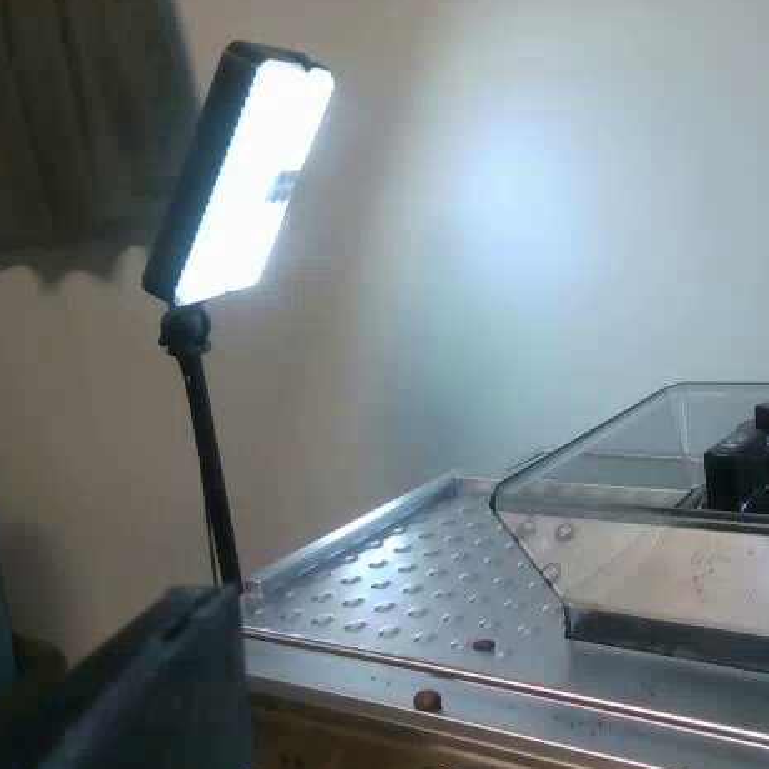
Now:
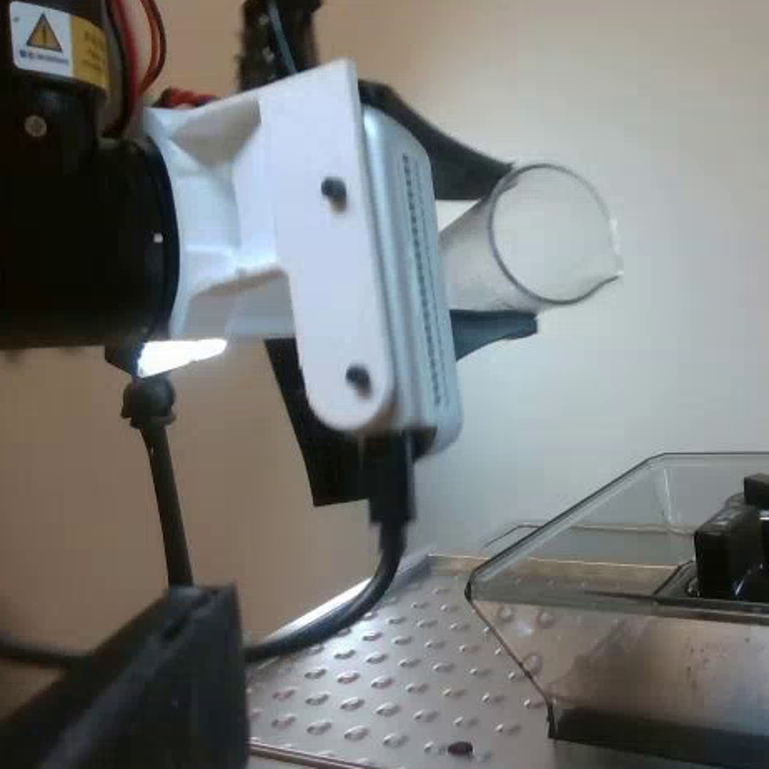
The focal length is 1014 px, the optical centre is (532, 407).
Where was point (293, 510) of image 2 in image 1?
[323, 438]
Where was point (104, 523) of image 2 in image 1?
[139, 447]
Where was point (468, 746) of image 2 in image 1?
[491, 644]
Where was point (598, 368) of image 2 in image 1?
[623, 304]
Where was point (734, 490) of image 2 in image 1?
[746, 417]
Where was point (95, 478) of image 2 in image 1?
[131, 403]
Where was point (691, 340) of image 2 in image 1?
[717, 277]
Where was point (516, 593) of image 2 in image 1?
[539, 502]
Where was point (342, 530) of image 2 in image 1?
[370, 458]
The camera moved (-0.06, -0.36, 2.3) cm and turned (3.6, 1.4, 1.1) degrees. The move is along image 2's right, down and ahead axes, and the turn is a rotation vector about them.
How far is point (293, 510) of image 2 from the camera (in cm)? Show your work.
Same point in image 1: (323, 438)
Lens distortion: small
Corrected for the turn = (323, 438) rotated by (-3.6, -1.4, -1.1) degrees = (297, 507)
Parallax in x = 297 - 293 = 4 px, too small to triangulate
Estimated depth ≈ 152.6 cm
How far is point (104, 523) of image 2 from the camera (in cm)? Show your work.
Same point in image 1: (139, 447)
Lens distortion: small
Corrected for the turn = (139, 447) rotated by (-3.6, -1.4, -1.1) degrees = (110, 520)
Parallax in x = 110 - 104 = 6 px, too small to triangulate
Estimated depth ≈ 177.0 cm
